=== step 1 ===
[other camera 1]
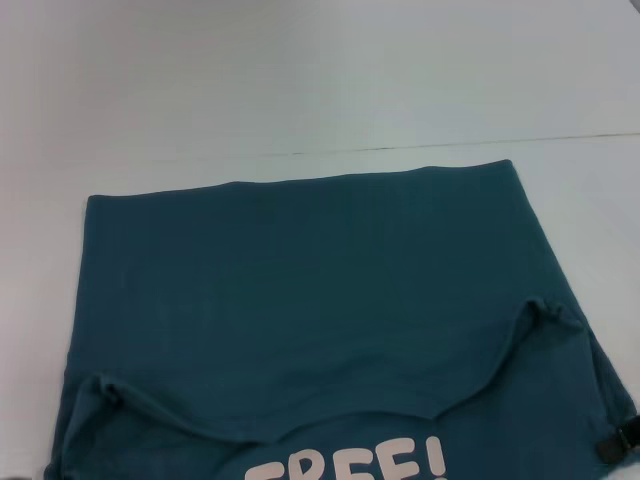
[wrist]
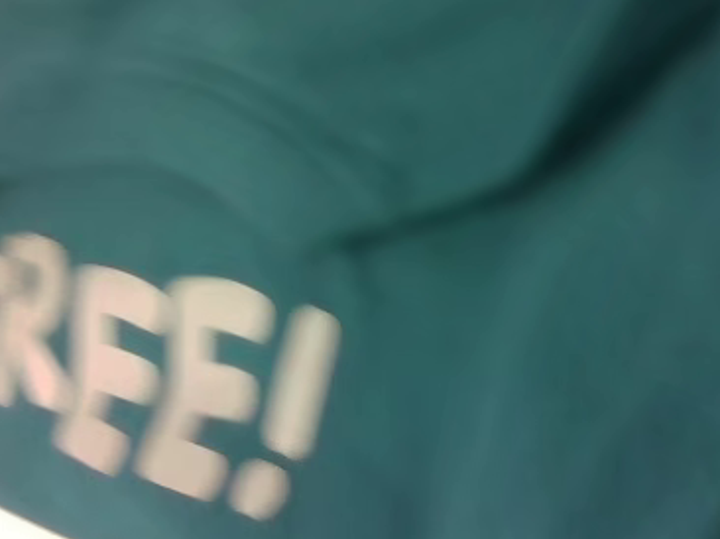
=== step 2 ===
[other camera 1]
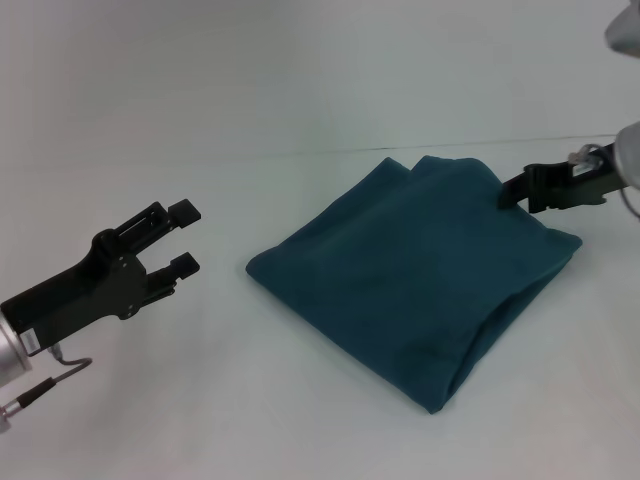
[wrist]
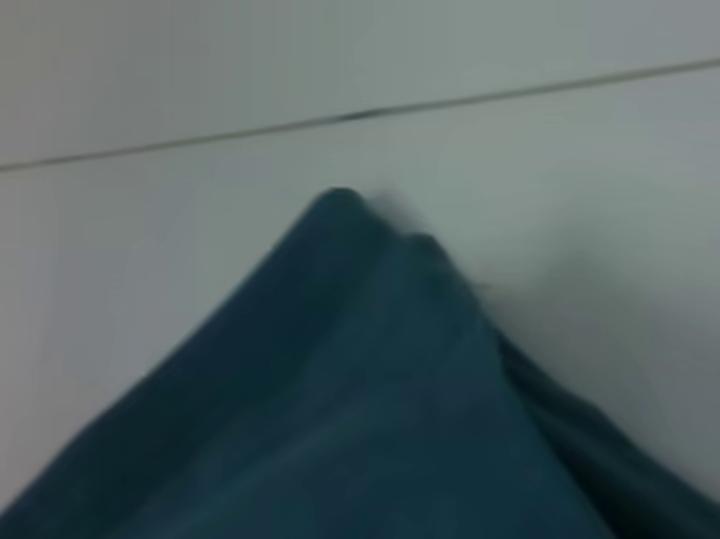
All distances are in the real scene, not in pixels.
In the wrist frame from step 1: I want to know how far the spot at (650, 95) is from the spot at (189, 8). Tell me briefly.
Looks like 14.1 cm.
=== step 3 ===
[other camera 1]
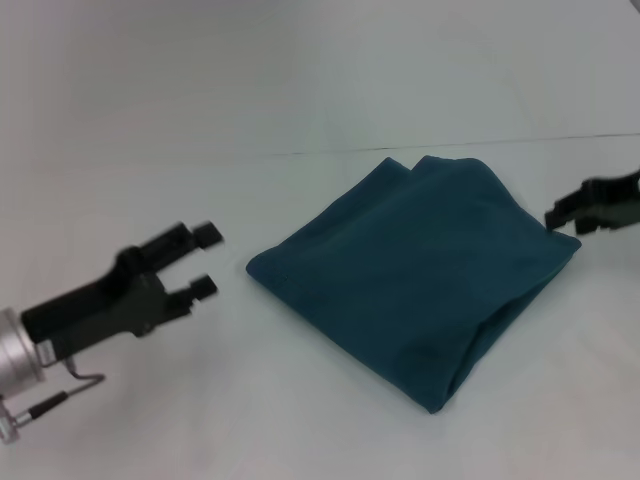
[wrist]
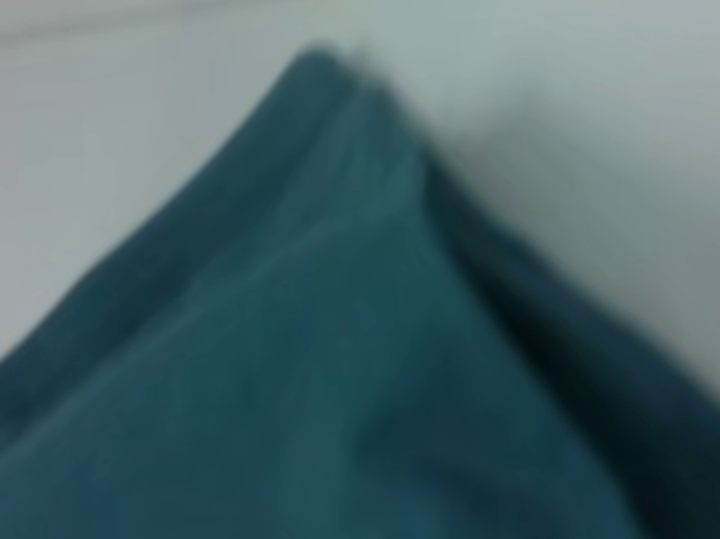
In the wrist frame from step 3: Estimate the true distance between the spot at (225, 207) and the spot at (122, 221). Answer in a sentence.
My estimate is 3.8 cm.
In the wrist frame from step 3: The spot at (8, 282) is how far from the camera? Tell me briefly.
39.9 cm from the camera.
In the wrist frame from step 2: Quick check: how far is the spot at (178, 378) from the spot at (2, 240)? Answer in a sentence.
That's roughly 9.3 cm.
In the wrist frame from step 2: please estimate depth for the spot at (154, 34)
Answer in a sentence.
It's roughly 40.6 cm from the lens.
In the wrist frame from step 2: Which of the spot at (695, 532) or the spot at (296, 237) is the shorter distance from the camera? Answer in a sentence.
Pretty sure it's the spot at (695, 532).
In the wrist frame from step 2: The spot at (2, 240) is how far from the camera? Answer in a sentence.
Its depth is about 39.0 cm.
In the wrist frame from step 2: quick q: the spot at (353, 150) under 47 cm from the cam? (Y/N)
Y.
